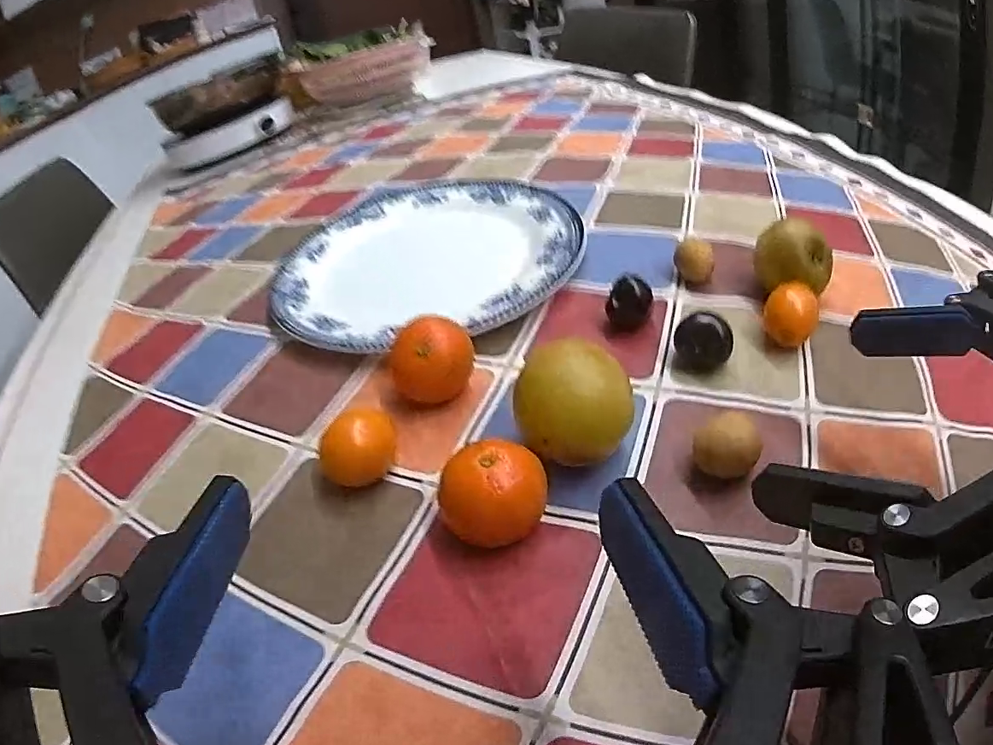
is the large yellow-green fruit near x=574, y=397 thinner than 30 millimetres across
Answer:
No.
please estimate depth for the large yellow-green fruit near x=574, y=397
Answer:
Approximately 183 millimetres.
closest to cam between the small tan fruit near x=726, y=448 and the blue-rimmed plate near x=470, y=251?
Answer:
The small tan fruit.
